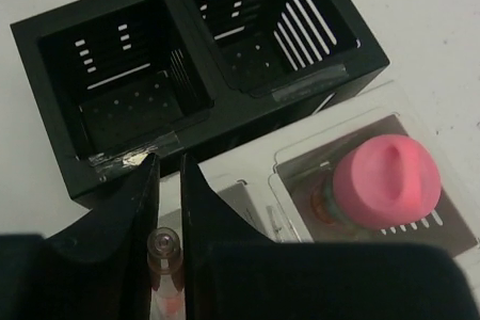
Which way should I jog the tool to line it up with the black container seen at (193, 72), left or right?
Right
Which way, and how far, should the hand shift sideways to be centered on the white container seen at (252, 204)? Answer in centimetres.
Right 3.9 cm
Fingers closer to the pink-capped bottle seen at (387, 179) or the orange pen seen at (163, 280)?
The orange pen
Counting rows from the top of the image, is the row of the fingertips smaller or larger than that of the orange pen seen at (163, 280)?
Smaller
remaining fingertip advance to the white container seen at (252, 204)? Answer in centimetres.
2.2 cm
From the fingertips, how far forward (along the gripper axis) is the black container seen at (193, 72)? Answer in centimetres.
9.5 cm
